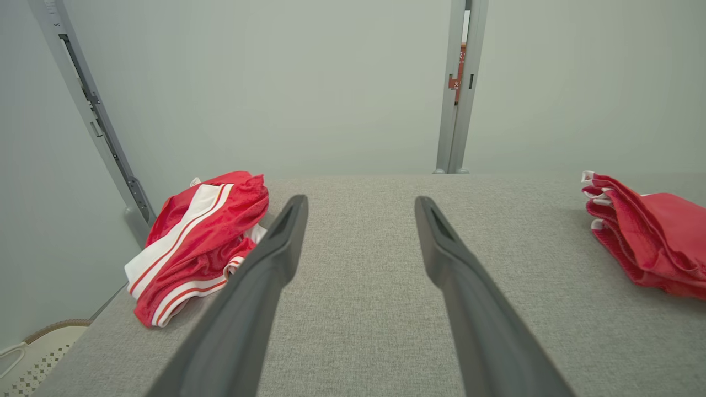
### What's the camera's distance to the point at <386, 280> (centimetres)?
26.8 centimetres

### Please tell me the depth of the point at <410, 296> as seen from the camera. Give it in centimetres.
25.1 centimetres

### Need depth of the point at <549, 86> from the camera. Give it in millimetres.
668 millimetres

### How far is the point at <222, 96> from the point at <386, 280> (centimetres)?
69.4 centimetres

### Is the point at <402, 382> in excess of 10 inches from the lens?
Nope

